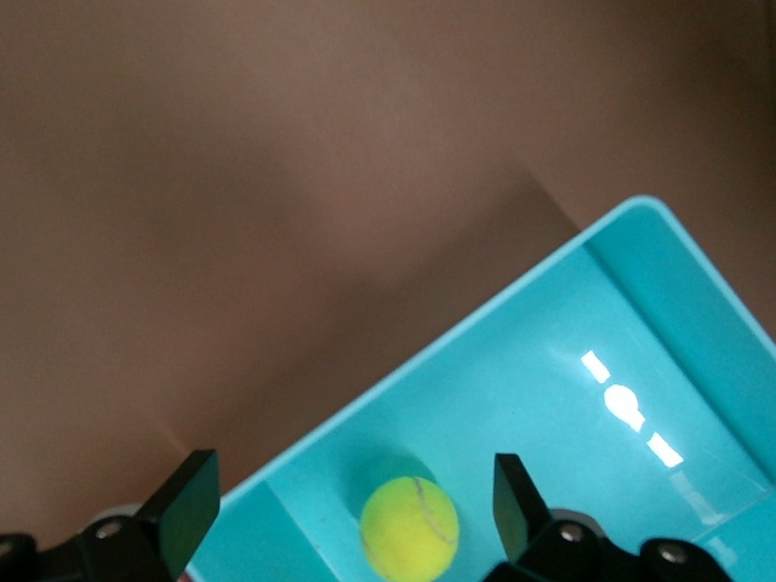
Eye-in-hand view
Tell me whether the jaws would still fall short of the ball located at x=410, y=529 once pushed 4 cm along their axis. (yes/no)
yes

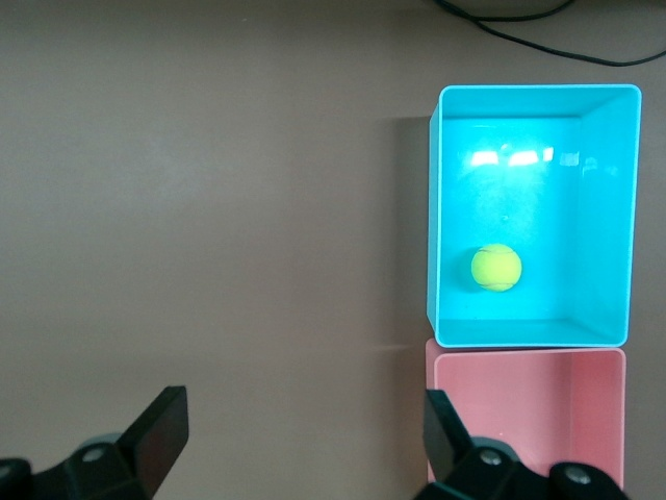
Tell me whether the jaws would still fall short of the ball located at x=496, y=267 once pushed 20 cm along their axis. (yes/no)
yes

